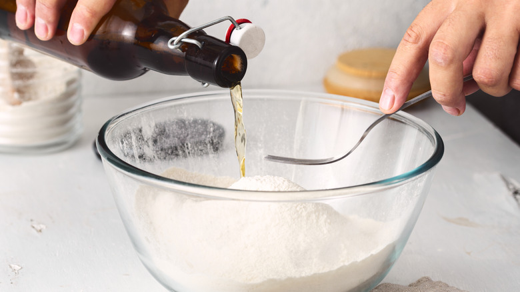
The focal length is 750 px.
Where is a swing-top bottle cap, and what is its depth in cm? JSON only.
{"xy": [247, 37], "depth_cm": 51.0}
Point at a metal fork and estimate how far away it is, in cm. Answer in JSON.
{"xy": [365, 133], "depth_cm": 56.1}
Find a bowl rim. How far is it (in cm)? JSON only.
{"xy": [269, 195], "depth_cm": 41.7}
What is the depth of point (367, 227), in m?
0.461
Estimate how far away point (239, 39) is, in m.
0.506
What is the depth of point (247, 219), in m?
0.438
